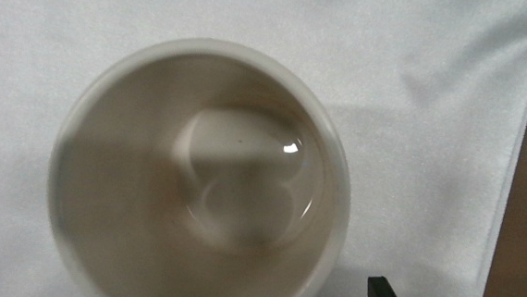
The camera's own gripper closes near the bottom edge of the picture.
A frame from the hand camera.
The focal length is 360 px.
### What would it take, sideways and vertically, for the arm to point at the mug?
35 millimetres to the left; 36 millimetres up

### Tell me whether the jaws would still fall short of the mug once pushed 50 millimetres along their axis. (yes/no)
no

